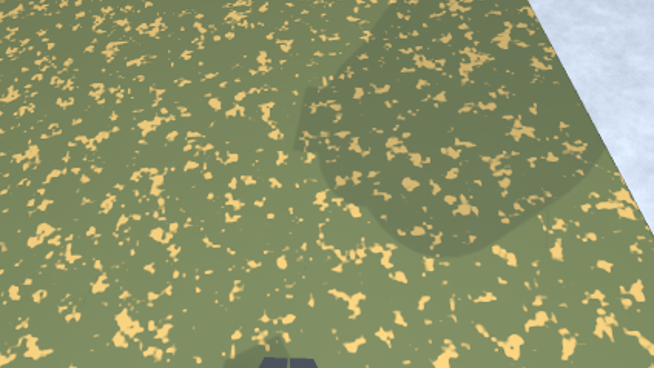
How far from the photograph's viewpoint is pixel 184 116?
0.271 meters

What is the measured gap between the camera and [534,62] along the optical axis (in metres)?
0.283

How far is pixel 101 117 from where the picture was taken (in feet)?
0.896

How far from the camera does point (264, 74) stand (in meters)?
0.286

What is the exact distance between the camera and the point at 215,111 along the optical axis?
272 mm

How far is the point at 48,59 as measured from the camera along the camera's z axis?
30.1cm

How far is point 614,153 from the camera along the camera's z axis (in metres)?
1.119
